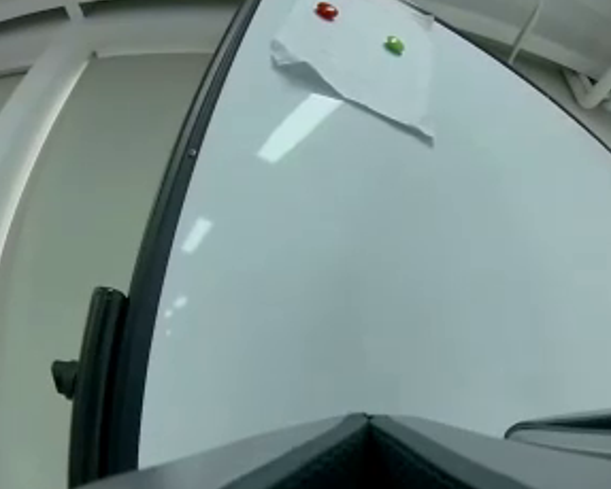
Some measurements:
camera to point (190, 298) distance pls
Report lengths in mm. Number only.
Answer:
217
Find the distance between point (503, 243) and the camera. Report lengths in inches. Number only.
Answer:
13.4
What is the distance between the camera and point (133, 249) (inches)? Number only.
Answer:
47.0
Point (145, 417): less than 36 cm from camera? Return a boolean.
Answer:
True
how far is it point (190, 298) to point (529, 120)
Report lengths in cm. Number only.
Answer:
62.8
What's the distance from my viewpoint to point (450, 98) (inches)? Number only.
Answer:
16.1
